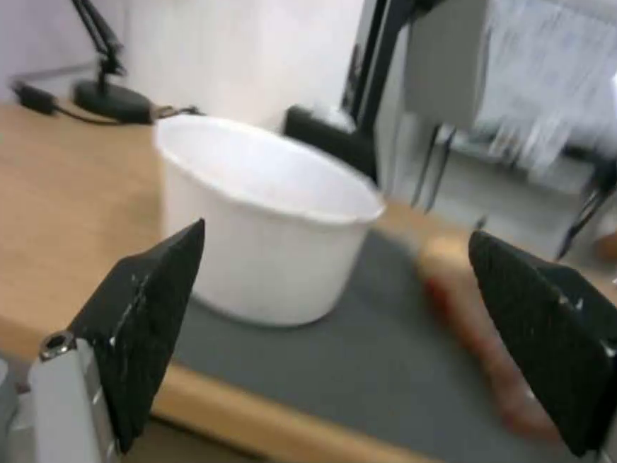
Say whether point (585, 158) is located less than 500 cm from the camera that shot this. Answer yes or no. yes
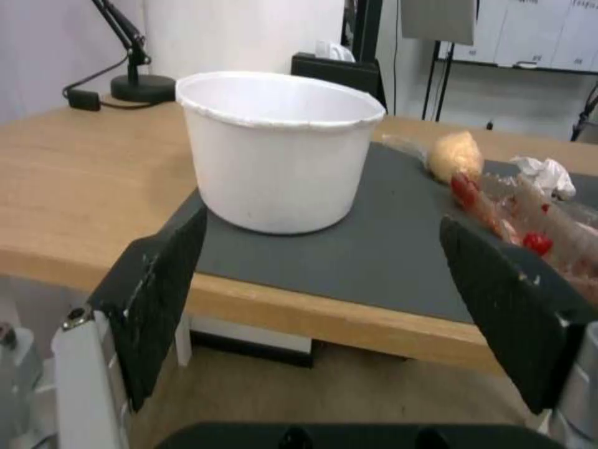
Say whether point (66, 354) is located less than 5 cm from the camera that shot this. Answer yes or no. no
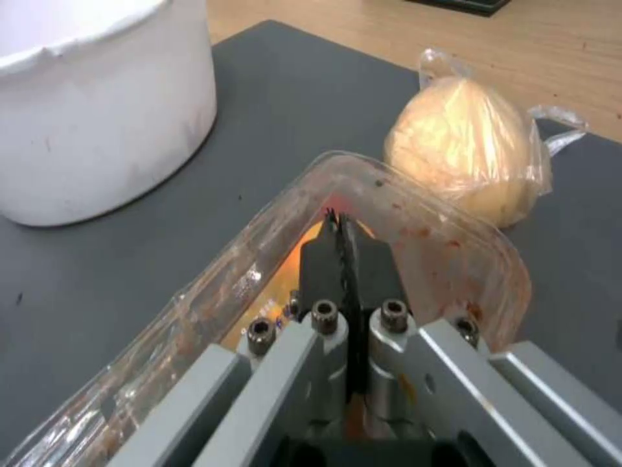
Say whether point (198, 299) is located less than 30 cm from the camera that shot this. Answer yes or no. yes
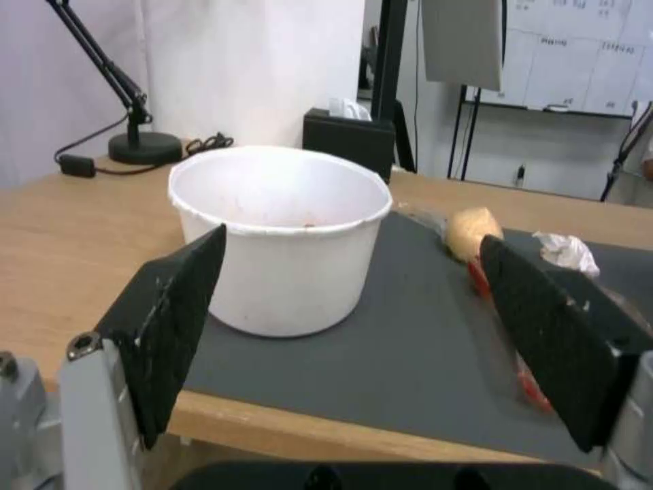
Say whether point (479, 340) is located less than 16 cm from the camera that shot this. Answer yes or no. no
